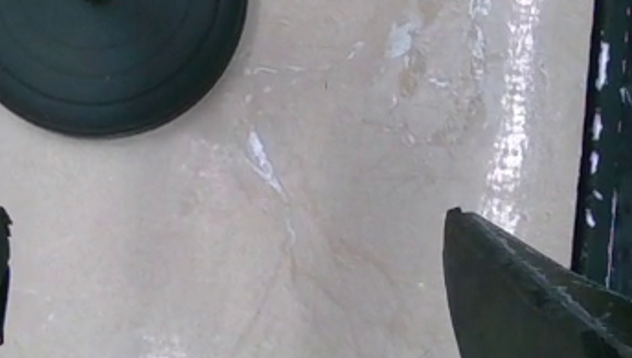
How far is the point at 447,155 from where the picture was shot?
0.987 feet

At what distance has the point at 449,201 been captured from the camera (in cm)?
30.1

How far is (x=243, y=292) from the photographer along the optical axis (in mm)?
295

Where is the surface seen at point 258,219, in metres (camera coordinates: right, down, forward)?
(-0.022, 0.015, 0.295)

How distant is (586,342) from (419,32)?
0.732ft

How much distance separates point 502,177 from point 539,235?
2.5 cm

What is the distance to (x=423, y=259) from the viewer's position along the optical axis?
0.299 metres

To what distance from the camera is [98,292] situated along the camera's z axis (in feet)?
0.954

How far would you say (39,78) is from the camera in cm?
28.2

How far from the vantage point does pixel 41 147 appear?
291mm

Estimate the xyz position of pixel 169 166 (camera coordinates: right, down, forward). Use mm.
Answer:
(-55, -5, 294)

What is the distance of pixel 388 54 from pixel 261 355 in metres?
0.121

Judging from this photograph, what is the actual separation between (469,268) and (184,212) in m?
0.175

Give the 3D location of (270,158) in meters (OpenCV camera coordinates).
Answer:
(-0.017, -0.008, 0.296)

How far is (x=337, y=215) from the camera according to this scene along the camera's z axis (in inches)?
11.71

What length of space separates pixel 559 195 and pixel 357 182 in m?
0.076

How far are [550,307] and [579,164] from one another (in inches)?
8.50

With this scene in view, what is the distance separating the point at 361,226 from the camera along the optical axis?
0.298 meters
